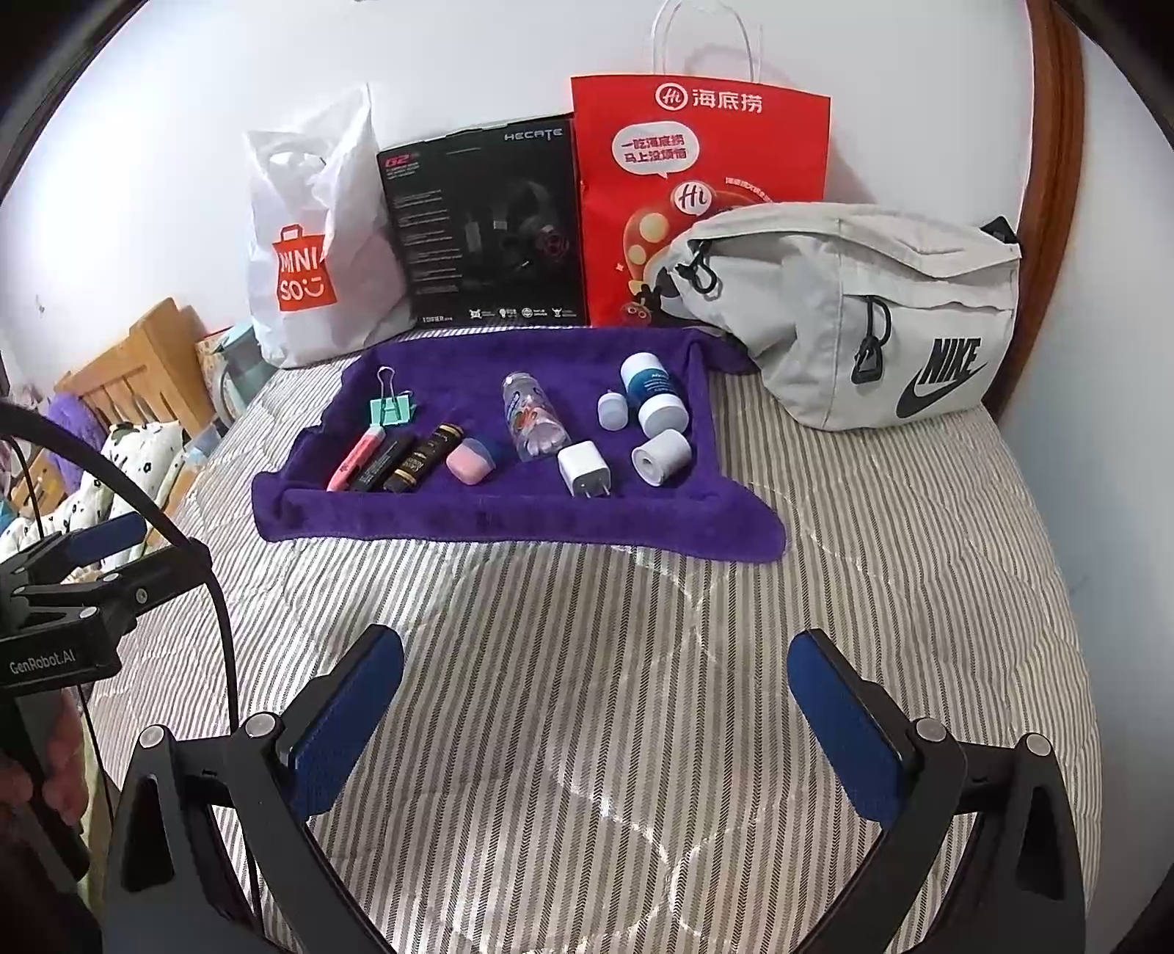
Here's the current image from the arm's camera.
If we cropped this photo down to only its right half, would the grey Nike waist bag at pixel [870, 316] still be in it?
(a) yes
(b) no
(a)

A hand reaching in from which edge of the photo is less likely to knock the grey Nike waist bag at pixel [870, 316], right or left?
(a) left
(b) right
(a)

